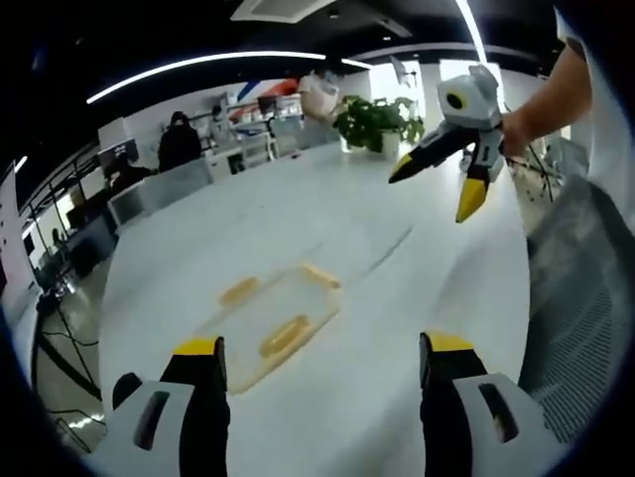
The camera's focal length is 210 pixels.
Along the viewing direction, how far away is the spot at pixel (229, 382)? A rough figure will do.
6 inches or so.

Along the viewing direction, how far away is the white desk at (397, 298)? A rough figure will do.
9 inches or so.

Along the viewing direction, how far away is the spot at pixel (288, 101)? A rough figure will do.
150 inches or so.

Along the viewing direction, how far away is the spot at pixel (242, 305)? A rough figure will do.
10 inches or so.

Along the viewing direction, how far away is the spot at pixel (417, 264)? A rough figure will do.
11 inches or so.

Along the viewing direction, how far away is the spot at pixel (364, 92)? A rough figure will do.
188 inches or so.

